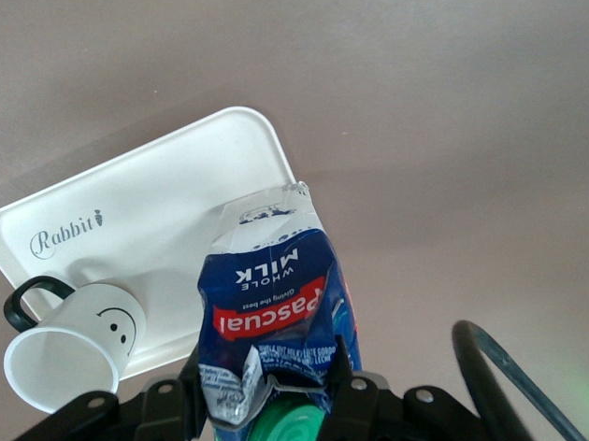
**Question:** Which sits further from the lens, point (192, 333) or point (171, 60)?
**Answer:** Point (192, 333) is the farther one.

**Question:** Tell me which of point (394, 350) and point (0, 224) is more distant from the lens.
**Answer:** It's point (394, 350).

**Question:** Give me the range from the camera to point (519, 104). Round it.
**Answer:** That's 33 centimetres.

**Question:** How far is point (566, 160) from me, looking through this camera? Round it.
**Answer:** Estimated at 35 centimetres.

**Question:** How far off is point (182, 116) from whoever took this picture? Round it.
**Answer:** The depth is 33 centimetres.

